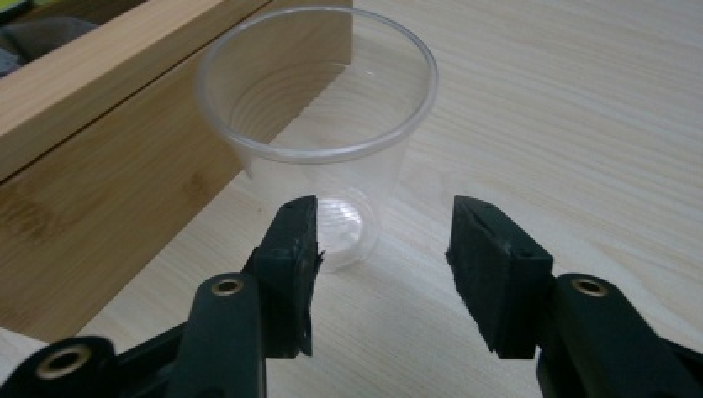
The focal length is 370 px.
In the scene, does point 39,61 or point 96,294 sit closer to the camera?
point 39,61

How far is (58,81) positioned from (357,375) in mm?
146

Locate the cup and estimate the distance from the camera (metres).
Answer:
[325, 125], 0.227 metres

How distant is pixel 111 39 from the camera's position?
4.97 inches

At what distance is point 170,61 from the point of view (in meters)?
0.14

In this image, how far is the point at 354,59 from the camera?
14.0 centimetres

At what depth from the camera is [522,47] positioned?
27.7 centimetres

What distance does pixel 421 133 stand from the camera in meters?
0.22

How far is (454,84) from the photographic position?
0.819 feet

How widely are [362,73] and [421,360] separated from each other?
0.12 meters

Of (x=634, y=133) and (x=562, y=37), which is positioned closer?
(x=634, y=133)

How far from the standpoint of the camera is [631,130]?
228 mm

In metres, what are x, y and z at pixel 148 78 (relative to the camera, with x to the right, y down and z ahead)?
(-0.073, -0.043, 0.130)

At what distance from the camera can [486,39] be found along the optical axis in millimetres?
282

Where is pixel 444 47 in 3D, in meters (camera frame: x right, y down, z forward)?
(0.070, -0.114, 0.275)

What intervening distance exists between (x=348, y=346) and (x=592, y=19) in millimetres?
329

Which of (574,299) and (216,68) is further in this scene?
(216,68)

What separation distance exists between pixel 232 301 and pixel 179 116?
11.2 centimetres
